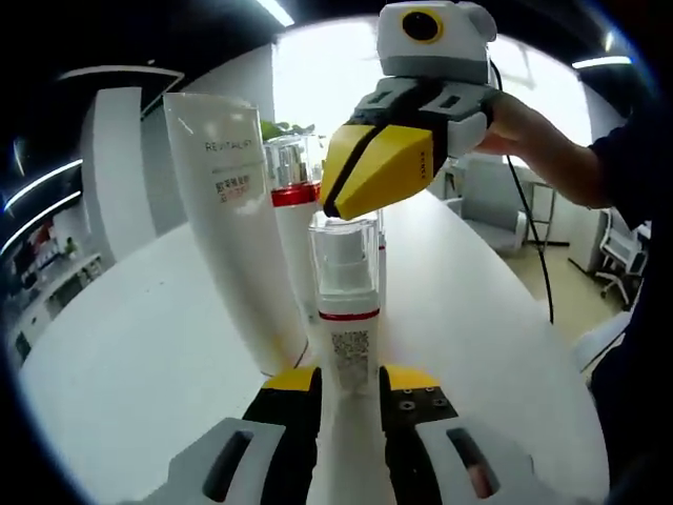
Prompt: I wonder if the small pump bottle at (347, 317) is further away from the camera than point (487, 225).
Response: no

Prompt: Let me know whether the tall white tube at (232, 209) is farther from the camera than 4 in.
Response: no

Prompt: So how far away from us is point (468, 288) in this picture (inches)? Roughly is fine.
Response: Approximately 9 in.

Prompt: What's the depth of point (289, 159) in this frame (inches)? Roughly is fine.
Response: About 6 in from the camera.

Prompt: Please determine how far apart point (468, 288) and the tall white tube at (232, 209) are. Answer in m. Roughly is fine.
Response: They're about 0.24 m apart.

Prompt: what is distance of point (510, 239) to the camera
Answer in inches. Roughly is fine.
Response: It's roughly 47 in from the lens.

